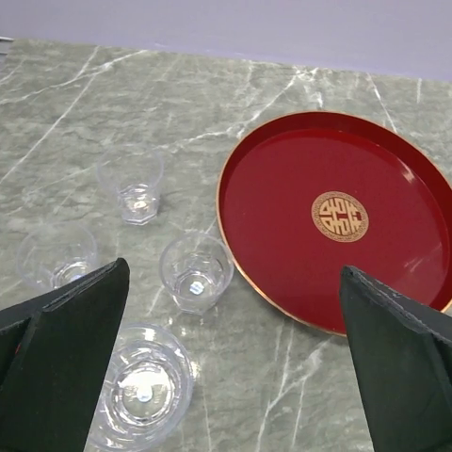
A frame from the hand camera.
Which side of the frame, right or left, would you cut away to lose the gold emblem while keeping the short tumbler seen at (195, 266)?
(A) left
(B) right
B
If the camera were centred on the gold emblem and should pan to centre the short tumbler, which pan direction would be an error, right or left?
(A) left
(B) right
B
